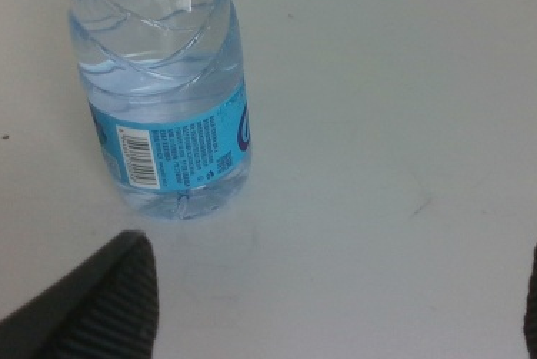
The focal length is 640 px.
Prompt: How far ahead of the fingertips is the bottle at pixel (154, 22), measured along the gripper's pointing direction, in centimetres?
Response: ~12.1 centimetres

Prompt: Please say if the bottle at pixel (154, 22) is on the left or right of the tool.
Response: left

